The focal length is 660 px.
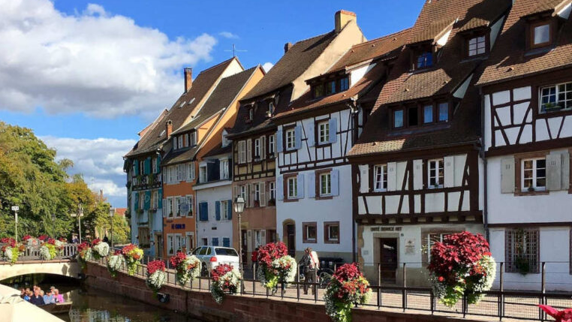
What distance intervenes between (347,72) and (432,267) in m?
16.0

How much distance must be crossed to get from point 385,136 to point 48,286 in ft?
96.1

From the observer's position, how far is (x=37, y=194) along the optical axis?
160 ft

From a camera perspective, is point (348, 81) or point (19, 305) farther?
point (348, 81)

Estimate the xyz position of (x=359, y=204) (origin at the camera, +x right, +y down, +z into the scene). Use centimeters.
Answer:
(297, 175, 2654)

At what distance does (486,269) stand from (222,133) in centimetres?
2900

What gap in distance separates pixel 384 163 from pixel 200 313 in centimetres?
955

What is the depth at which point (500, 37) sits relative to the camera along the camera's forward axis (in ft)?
75.3

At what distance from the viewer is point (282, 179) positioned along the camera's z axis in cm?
3361

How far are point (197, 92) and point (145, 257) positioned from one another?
13102 millimetres

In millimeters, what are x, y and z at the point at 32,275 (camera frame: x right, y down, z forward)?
(-17885, 8109, 47295)

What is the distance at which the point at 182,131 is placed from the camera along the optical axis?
46080 millimetres

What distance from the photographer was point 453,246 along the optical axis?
15180mm

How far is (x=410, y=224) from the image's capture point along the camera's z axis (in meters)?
24.6

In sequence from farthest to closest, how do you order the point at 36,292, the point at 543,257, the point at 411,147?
the point at 36,292, the point at 411,147, the point at 543,257

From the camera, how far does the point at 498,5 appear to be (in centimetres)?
2556

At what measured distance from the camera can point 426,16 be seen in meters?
29.5

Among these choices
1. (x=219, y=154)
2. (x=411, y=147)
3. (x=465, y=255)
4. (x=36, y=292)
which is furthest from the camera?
(x=219, y=154)

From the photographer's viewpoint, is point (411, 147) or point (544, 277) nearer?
point (544, 277)

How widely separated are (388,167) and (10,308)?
16.8 m

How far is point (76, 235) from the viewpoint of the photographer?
61.4 meters

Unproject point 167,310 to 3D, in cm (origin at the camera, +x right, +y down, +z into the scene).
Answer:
(-538, 675, 3014)
